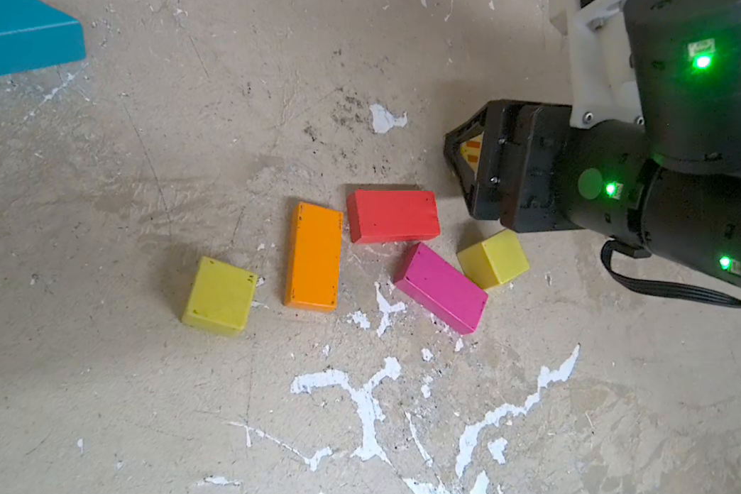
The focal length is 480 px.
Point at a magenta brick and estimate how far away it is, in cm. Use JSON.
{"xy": [431, 281], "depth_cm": 30.9}
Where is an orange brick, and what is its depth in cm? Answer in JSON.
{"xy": [318, 225], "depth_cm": 28.5}
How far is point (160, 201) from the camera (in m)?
0.265
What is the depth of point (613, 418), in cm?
36.9
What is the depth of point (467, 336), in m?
0.330
